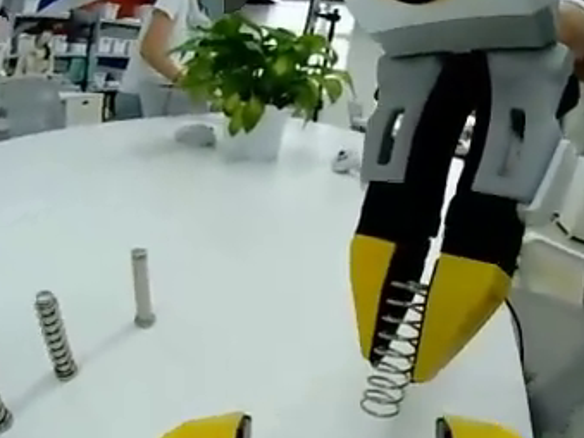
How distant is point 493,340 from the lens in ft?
0.93

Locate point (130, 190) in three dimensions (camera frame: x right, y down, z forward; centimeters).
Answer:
(-24.9, -4.7, 51.9)

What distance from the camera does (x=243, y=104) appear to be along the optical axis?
715mm

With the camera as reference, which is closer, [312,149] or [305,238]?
[305,238]

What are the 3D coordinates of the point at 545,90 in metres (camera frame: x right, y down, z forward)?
(0.084, -0.047, 0.097)

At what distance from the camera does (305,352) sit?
24.7cm

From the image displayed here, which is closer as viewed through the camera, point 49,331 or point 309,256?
point 49,331

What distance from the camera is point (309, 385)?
0.713 ft

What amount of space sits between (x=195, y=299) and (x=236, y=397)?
0.363 ft

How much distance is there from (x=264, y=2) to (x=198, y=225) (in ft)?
20.68

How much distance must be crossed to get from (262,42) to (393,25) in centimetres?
67.1

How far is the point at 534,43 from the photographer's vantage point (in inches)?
3.85

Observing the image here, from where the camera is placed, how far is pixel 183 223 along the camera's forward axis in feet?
1.42

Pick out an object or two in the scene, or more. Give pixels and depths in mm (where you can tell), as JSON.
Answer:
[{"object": "spring", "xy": [393, 352]}, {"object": "potted plant", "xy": [260, 81], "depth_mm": 708}]

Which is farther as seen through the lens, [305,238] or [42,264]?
[305,238]

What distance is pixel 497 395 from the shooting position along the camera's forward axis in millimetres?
214

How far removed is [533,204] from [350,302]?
240mm

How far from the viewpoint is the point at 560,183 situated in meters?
0.10
